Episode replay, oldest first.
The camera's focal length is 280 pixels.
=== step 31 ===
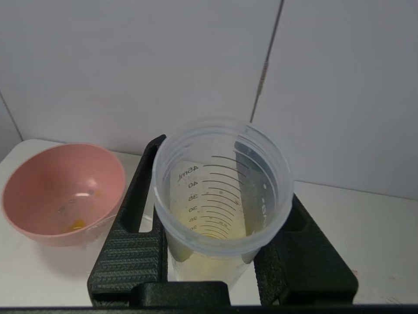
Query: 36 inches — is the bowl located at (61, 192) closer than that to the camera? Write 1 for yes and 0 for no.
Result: 1
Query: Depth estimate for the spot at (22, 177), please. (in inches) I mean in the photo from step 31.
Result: It's about 13.6 inches away.
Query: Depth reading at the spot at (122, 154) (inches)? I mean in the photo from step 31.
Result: The depth is 19.1 inches.
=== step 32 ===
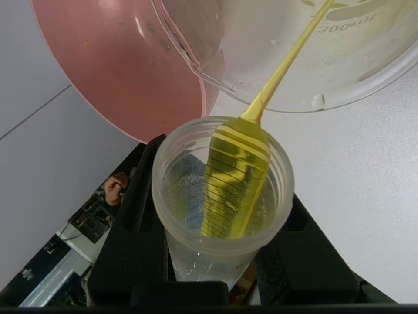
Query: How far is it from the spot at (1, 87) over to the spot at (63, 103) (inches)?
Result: Somewhere around 4.4 inches.
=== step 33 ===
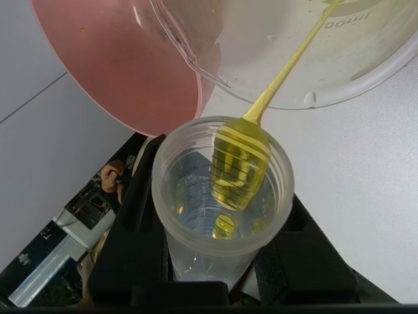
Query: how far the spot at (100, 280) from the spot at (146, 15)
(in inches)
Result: Roughly 8.8 inches.
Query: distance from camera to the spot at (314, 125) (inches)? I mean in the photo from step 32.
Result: 9.3 inches from the camera.
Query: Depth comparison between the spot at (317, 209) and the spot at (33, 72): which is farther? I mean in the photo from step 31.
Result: Probably the spot at (317, 209).
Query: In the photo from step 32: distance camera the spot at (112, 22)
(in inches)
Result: Depth: 9.0 inches.
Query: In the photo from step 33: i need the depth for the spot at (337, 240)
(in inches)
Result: 13.6 inches.
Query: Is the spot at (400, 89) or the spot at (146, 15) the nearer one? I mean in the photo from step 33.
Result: The spot at (400, 89), by the look of it.
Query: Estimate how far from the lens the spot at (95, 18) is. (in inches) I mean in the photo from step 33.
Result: Its depth is about 8.8 inches.
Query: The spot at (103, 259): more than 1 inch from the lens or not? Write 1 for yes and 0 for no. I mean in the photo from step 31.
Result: 1
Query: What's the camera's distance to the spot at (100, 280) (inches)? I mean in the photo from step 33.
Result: Close to 2.5 inches.
